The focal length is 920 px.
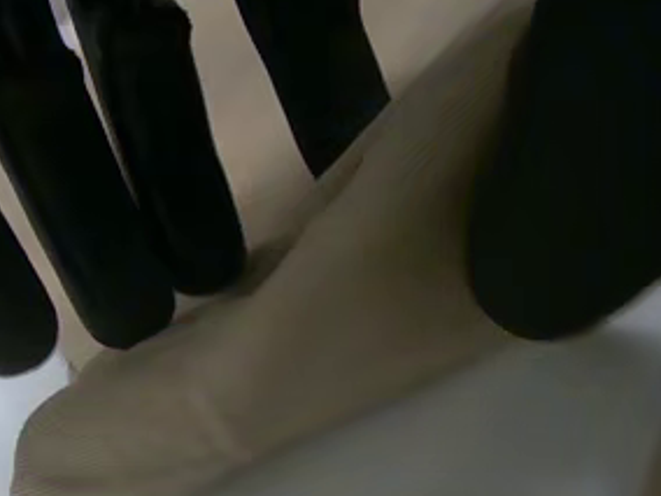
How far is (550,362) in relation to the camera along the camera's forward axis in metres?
0.24

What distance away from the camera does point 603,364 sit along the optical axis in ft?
0.76

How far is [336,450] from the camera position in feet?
0.81

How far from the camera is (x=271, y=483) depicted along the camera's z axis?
0.25 metres
